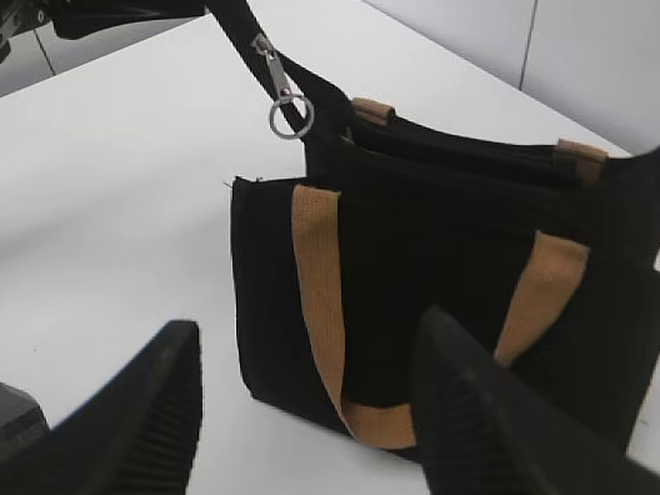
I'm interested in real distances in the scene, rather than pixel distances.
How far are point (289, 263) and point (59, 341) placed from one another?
0.244 m

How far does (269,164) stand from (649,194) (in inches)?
14.29

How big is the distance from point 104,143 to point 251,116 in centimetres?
15.8

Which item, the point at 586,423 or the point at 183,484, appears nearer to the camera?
the point at 183,484

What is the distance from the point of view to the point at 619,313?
28.9 cm

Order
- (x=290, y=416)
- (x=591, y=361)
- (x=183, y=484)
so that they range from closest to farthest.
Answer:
(x=183, y=484) → (x=591, y=361) → (x=290, y=416)

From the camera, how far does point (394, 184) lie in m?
0.327

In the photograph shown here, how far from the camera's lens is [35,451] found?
7.4cm

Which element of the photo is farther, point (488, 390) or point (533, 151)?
point (533, 151)

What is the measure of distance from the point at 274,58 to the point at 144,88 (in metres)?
0.451

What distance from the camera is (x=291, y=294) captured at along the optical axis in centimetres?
36.4

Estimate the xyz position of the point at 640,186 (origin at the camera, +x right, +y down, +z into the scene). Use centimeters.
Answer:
(15.8, -3.1, 31.9)

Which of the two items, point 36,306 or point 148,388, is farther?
point 36,306

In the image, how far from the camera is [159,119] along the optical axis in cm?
66.4

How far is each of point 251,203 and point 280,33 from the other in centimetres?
48.9

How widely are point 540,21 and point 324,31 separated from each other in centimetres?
25.8

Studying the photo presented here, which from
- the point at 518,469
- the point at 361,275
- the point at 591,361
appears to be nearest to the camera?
the point at 518,469

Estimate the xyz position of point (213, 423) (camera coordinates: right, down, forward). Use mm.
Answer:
(-82, 123, 430)

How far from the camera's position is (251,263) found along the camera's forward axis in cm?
35.9

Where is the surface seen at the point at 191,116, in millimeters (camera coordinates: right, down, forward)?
(-150, -142, 663)

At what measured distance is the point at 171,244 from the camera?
544mm

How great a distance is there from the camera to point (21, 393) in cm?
46.6

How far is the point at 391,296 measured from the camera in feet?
1.099
